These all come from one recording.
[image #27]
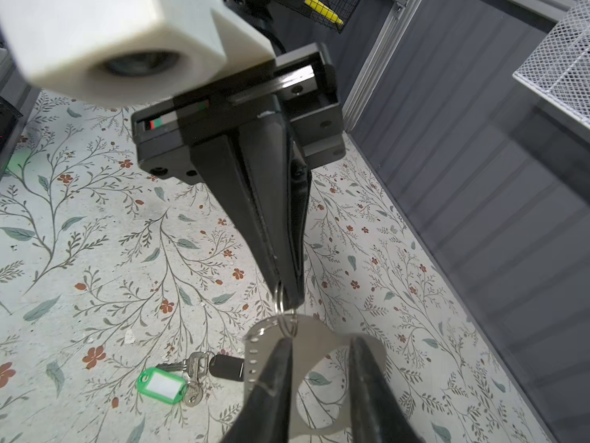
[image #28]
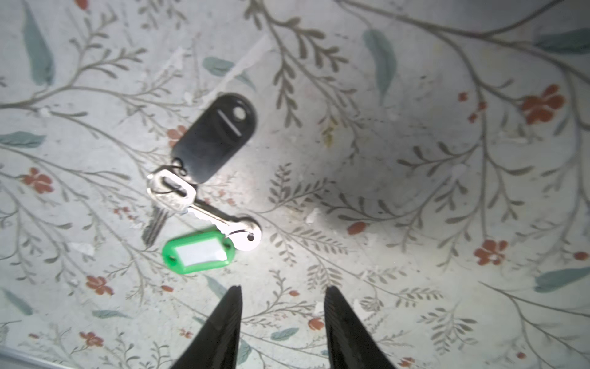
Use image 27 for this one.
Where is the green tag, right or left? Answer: left
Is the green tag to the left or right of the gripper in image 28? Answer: left
